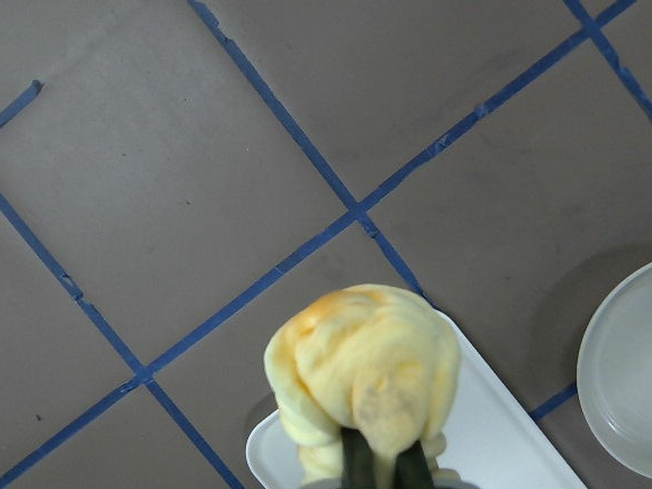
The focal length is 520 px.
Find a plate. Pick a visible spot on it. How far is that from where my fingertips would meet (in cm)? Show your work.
Where the fingertips would meet: at (379, 458), depth: about 16.0 cm
Plate: at (639, 347), depth: about 44.5 cm
Ahead = object depth - fingertip depth = 44.5 - 16.0 = 28.5 cm
Right of the fingertips: about 24.3 cm
Down from the fingertips: about 0.9 cm
Total distance = sqrt(ahead^2 + right^2 + down^2) = sqrt(28.5^2 + 24.3^2 + 0.9^2) = 37.5 cm
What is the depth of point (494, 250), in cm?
44.4
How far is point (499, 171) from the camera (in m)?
0.436
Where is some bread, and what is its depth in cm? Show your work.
Position in the image: (367, 360)
Opposite edges: (267, 346), (443, 439)
Span in pixels = sqrt((443 - 267)^2 + (439 - 346)^2) = 199 px
True span: about 6.3 cm
Depth = focal length * true span / span in pixels = 520 * 6.3 / 199 = 16.5 cm
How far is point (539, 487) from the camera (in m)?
0.465
